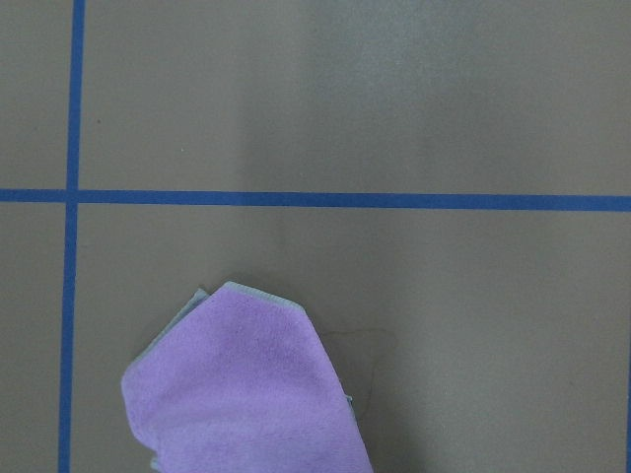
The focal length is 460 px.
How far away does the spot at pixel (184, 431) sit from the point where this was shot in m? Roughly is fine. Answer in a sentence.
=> It's about 0.26 metres away.
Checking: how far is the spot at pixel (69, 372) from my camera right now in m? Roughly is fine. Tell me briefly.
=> About 0.35 metres from the camera.
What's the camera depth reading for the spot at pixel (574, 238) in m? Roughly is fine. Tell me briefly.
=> About 0.30 metres from the camera.
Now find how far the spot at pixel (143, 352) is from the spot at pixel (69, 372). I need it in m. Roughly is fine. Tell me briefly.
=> Approximately 0.07 metres.
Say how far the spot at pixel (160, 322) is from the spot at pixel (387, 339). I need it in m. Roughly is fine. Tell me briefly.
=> Approximately 0.17 metres.
